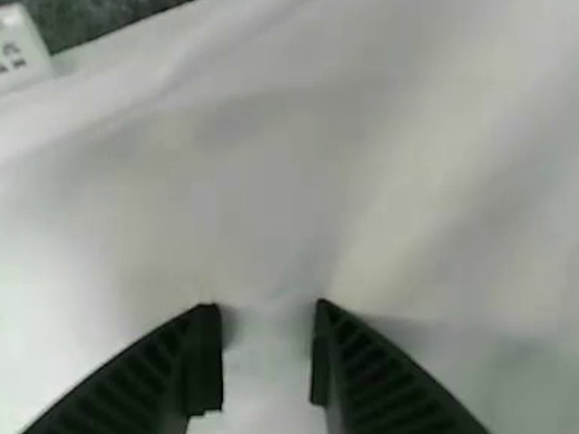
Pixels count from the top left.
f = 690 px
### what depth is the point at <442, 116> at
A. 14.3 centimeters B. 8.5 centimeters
A.

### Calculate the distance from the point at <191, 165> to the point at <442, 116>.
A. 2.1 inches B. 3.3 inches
A.

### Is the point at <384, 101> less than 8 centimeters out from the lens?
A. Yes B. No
B.

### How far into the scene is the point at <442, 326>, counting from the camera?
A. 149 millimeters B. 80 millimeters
A.

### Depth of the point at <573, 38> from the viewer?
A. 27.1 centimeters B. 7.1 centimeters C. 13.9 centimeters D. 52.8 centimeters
C.

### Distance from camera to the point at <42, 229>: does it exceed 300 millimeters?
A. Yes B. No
B.

